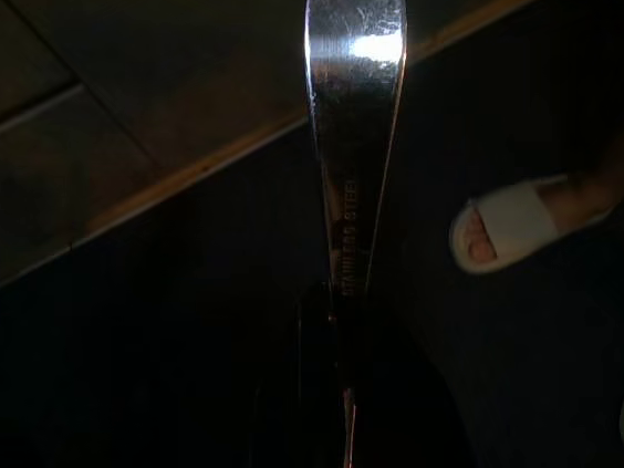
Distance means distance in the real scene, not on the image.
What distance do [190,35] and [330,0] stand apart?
1.403ft

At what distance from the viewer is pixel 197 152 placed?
0.65 meters

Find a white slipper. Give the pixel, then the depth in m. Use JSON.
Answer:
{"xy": [512, 225], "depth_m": 0.655}

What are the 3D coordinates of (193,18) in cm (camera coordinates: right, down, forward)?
(-11.7, -21.2, 42.7)

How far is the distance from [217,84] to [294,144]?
0.24 metres

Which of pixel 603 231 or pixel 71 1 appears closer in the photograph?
pixel 71 1

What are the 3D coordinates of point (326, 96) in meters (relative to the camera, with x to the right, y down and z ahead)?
(0.002, -0.023, 0.072)

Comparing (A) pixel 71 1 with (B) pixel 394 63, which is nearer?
(B) pixel 394 63

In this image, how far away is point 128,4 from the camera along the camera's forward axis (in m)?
0.38

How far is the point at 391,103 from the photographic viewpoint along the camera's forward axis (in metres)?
0.07

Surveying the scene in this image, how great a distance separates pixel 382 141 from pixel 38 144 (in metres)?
0.50

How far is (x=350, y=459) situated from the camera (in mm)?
64

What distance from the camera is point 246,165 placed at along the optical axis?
2.481 ft

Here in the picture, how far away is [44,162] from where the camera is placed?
1.622 ft

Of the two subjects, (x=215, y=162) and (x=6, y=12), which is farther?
(x=215, y=162)

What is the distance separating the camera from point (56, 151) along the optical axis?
489 millimetres

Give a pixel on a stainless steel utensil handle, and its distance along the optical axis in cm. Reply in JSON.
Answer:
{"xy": [356, 139], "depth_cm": 7.4}

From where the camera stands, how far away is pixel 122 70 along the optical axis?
437mm

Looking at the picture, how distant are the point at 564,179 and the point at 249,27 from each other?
0.52 m
